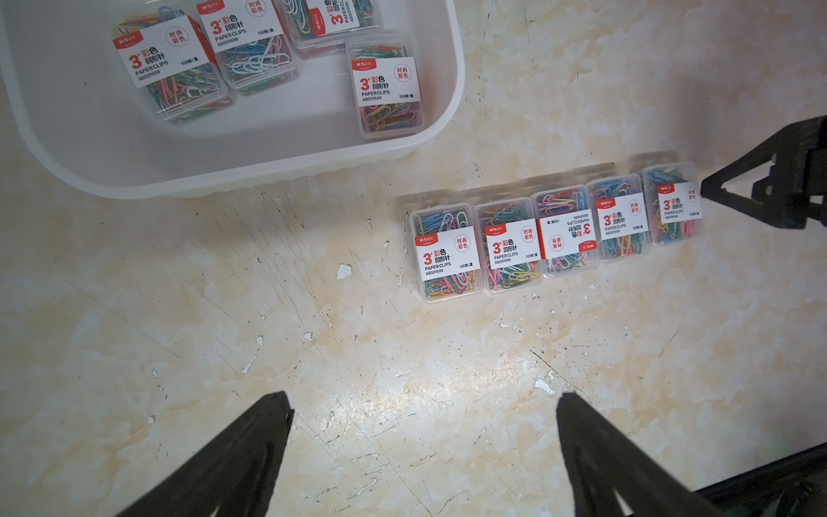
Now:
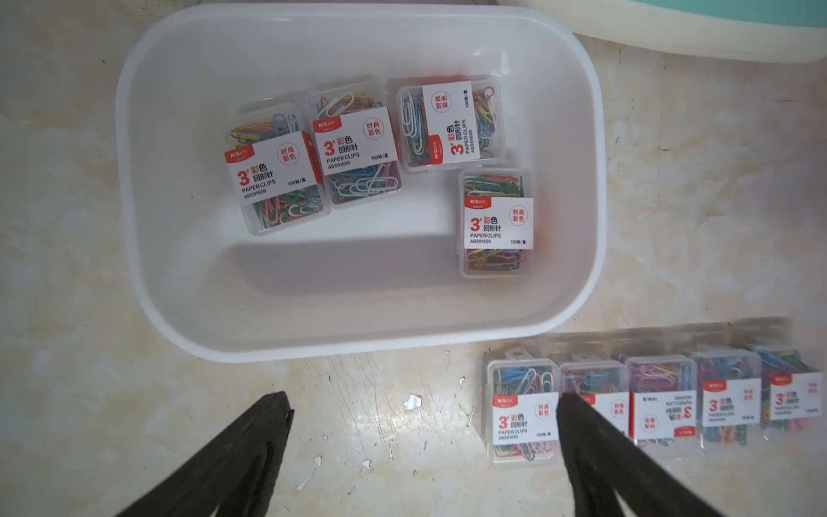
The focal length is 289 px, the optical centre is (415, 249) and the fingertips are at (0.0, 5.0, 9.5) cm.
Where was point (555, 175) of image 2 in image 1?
[428, 37]
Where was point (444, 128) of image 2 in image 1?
[322, 1]
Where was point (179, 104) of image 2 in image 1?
out of view
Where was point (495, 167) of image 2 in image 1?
[378, 39]
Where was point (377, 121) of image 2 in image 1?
[258, 1]
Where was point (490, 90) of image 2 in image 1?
out of view
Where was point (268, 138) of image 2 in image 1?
[155, 24]
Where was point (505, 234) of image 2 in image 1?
[393, 90]
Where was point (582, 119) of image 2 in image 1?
out of view
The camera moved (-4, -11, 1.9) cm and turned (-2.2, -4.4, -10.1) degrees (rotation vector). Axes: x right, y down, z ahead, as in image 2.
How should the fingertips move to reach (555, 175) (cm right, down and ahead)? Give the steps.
In image 1: (428, 37)
Lens distortion: small
With the camera's turn undone = (428, 37) rotated by (2.2, 4.4, 10.1) degrees = (491, 25)
Shift in y = 25 - 175 = -150 px
Pixels from centre = 25 - 249 = -224 px
Depth = (focal length · move down - pixels from centre · move ahead) / shift = (289 · (-11) - (-224) · 1.9) / (-150) = (-3179 - (-425.6)) / (-150) = -2753.4 / (-150) = 18.4 cm
Right of the camera ≈ 8.8 cm
Down from the camera ≈ -4.4 cm
From the fingertips = (right, down, depth) - fingertips = (8.8, -4.4, 18.4) - (0.0, 5.0, 9.5) = (8.8, -9.4, 8.9) cm
Between the fingers? no
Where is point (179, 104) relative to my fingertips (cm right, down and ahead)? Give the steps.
In image 1: out of view, so can't triangulate
Depth by eye ≈ 15.6 cm
Right of the camera ≈ -12.8 cm
Down from the camera ≈ -7.4 cm
From the fingertips = (right, down, depth) - fingertips = (-12.8, -7.4, 15.6) - (0.0, 5.0, 9.5) = (-12.8, -12.4, 6.1) cm
Between the fingers? no
